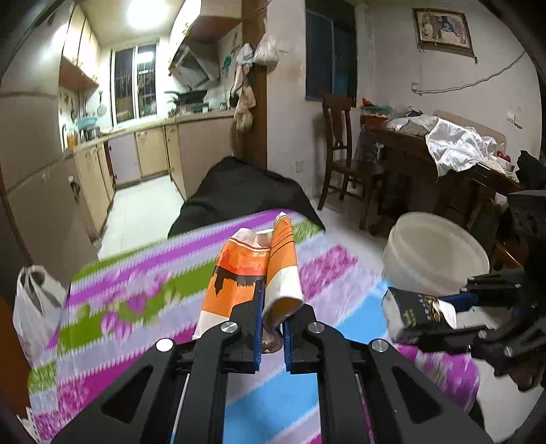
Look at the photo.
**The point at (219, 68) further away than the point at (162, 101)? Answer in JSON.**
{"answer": false}

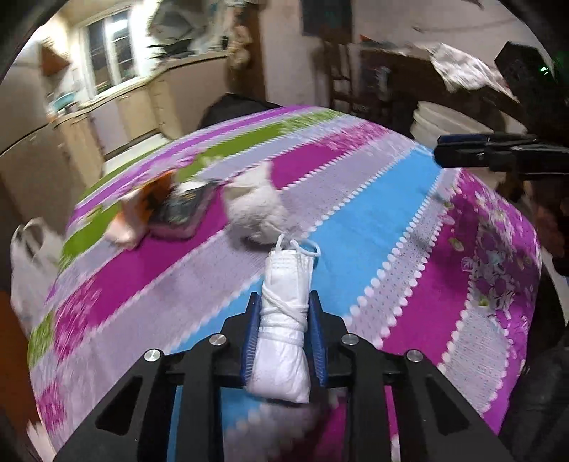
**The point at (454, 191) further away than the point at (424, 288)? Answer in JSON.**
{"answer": true}

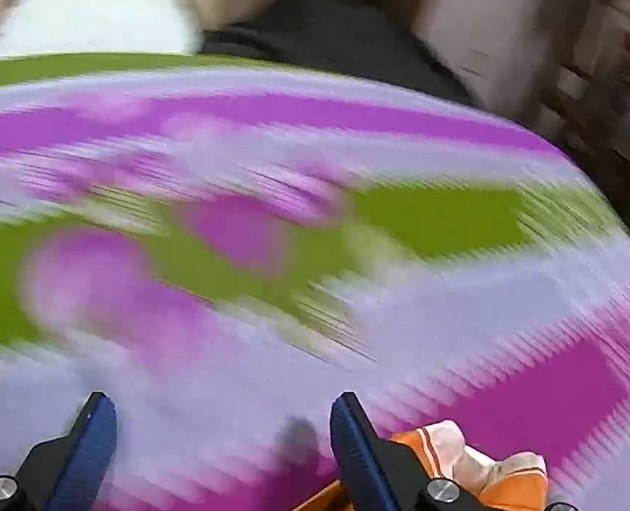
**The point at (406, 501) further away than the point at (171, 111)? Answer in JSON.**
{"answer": false}

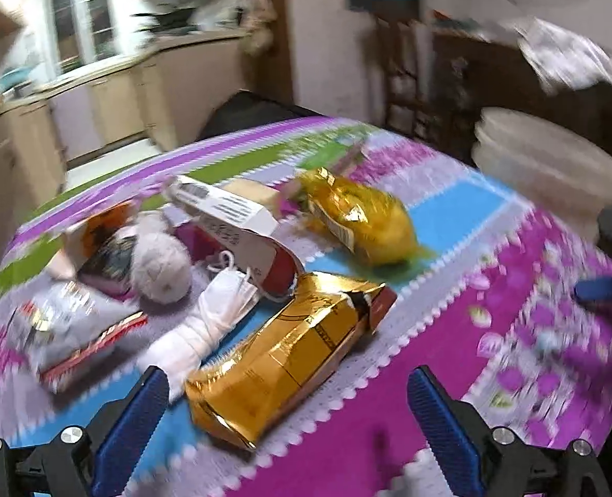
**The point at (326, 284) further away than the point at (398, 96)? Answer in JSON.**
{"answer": false}

